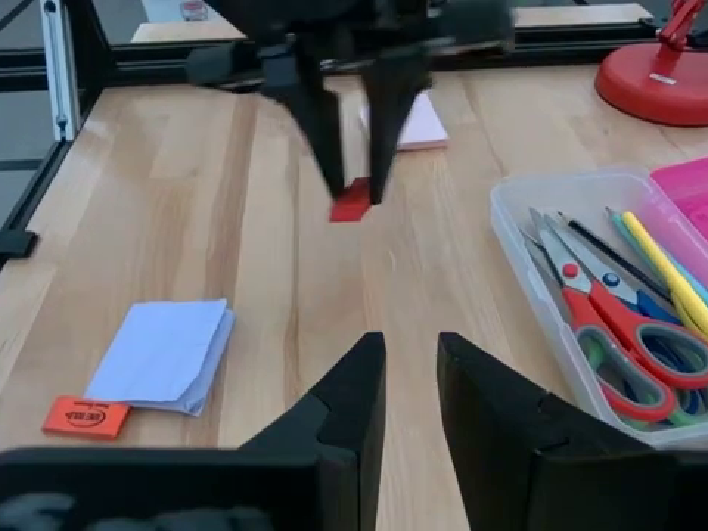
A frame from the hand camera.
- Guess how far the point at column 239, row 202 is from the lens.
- About 41.7 cm from the camera.
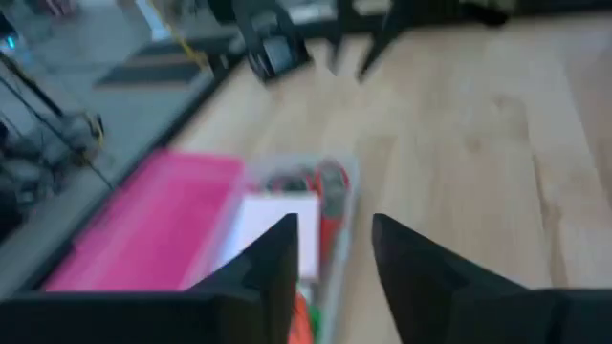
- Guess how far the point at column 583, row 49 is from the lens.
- About 39.8 cm from the camera.
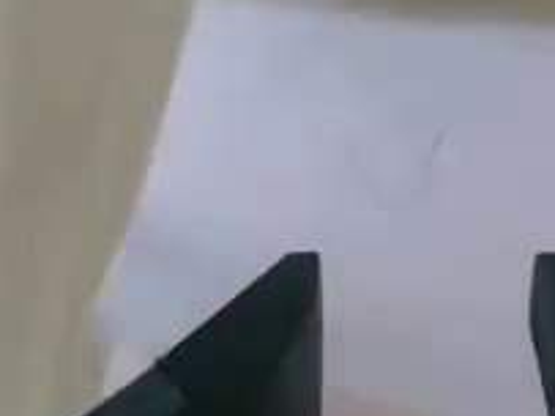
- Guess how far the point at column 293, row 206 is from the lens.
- About 15.9 cm from the camera.
